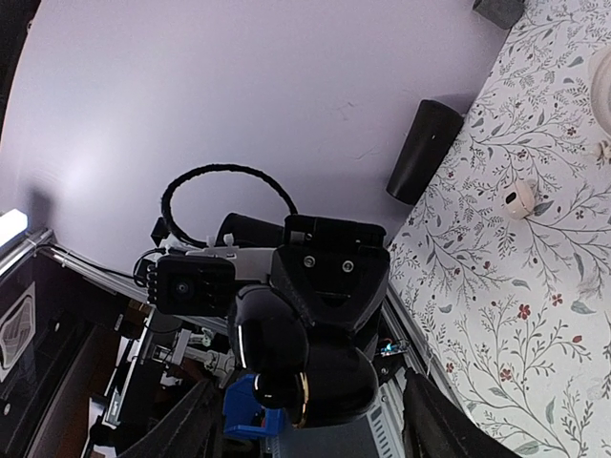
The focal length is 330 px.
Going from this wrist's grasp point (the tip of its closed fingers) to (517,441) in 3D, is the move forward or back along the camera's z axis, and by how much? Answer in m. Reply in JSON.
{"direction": "forward", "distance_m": 0.147}

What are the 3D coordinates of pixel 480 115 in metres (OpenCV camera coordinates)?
(0.327, -0.209, 0.530)

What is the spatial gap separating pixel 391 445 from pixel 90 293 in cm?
83.2

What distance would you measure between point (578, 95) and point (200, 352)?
1.476 m

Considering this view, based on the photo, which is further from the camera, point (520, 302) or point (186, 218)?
point (186, 218)

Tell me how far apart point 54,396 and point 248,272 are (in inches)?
189.28

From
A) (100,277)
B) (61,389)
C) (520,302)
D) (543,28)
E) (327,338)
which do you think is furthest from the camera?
(61,389)

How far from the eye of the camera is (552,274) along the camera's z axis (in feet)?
0.981

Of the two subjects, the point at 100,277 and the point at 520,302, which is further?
the point at 100,277

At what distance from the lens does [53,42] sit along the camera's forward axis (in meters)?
0.468

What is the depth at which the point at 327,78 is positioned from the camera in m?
0.593

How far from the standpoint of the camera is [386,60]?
1.931ft

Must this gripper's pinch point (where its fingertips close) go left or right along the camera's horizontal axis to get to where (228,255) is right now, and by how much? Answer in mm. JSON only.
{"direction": "left", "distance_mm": 53}

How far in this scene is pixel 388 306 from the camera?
22.67 inches

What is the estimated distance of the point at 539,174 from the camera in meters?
0.364

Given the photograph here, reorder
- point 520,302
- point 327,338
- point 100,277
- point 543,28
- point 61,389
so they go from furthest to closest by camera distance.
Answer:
point 61,389 > point 100,277 > point 543,28 > point 520,302 > point 327,338

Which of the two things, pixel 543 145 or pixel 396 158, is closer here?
pixel 543 145

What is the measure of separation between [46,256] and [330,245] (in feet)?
2.696

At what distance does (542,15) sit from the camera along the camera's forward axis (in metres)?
0.418

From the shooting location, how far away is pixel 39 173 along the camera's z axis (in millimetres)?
575

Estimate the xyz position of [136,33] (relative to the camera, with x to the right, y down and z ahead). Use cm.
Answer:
(-33.5, -38.1, 50.4)

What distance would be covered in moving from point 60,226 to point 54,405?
165.08 inches

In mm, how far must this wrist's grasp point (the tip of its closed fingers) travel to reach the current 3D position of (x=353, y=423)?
510

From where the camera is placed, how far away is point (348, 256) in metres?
0.179

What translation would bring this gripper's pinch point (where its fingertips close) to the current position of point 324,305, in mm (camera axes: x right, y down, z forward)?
(6, -20, 39)

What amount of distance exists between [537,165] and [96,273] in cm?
89.5

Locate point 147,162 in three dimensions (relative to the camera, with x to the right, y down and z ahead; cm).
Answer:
(-33.0, -13.3, 61.1)
